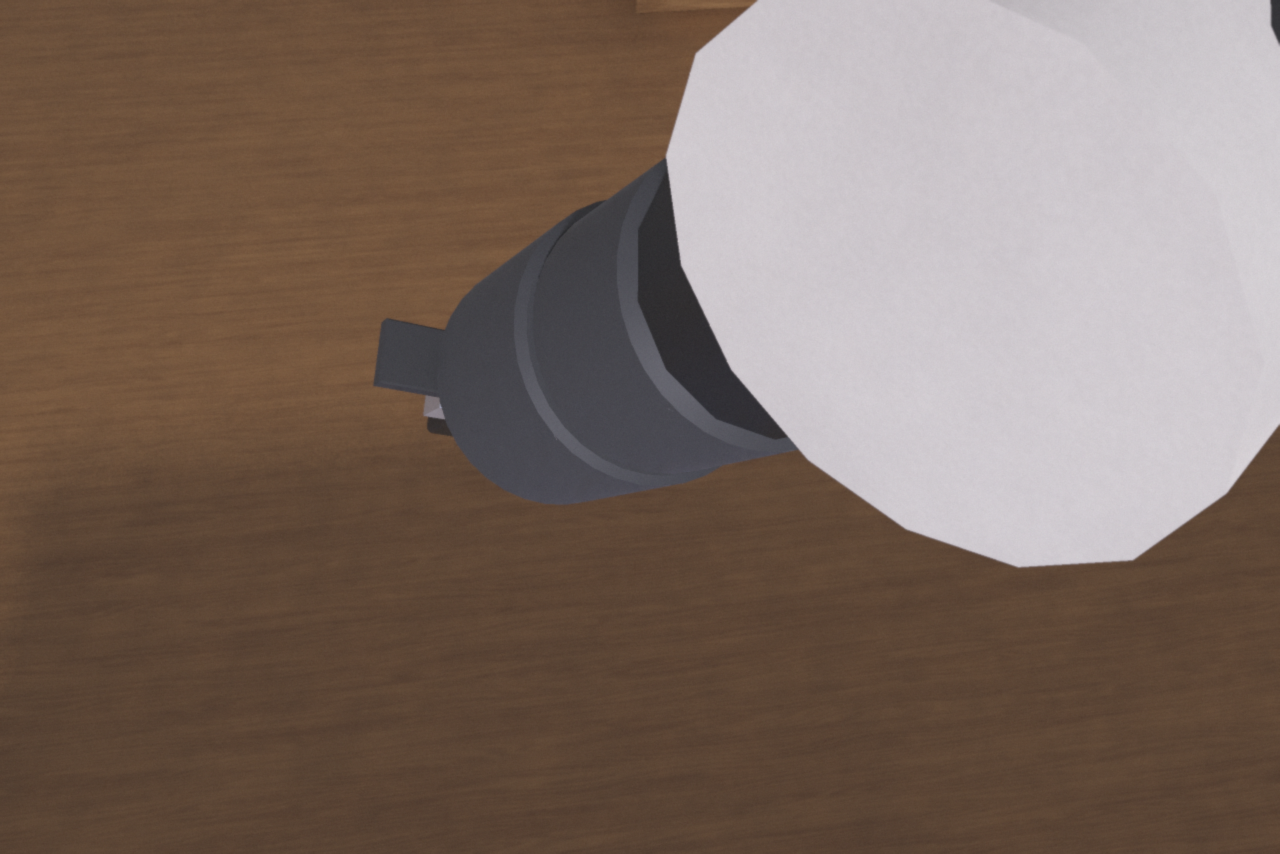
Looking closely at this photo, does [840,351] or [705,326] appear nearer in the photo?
[840,351]

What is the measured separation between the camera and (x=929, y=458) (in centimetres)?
13.4

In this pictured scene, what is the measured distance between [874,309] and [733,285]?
0.022 m

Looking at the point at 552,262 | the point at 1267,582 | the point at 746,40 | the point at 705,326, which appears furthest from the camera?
the point at 1267,582

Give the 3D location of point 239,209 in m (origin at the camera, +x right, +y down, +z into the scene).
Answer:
(-0.708, -0.384, 2.008)

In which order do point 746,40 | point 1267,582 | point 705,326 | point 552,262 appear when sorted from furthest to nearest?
point 1267,582
point 552,262
point 705,326
point 746,40

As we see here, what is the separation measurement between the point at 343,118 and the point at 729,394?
2.164 metres

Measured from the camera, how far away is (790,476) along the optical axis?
5.415 ft

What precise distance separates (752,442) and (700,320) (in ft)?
0.101

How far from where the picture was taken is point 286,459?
1.656m

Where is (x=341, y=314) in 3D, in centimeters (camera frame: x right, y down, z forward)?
(-48.5, -18.3, 184.6)

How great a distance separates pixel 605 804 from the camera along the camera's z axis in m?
1.338

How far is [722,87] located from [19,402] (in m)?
1.855

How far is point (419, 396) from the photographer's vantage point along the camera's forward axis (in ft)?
5.699

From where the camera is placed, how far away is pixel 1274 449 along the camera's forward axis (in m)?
1.697

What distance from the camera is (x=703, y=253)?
14.2 cm

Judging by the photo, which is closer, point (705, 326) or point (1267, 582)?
point (705, 326)

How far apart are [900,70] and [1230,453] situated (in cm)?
4.6

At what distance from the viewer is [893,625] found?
1497 millimetres

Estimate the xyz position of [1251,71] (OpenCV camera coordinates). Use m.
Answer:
(0.052, -0.030, 0.097)

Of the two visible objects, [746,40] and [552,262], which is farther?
[552,262]

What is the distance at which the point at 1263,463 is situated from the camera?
1679 millimetres
